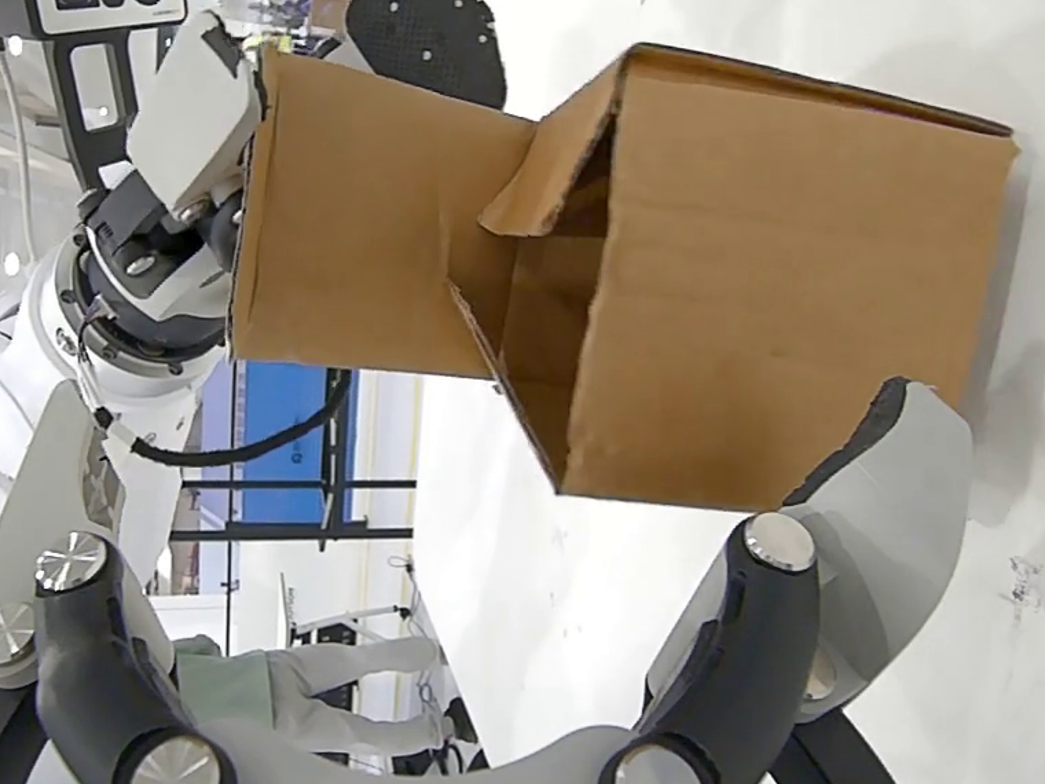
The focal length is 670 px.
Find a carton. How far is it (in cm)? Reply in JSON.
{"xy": [688, 274], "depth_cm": 12.0}
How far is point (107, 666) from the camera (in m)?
0.07
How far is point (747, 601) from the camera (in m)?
0.07
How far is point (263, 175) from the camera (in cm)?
15.6
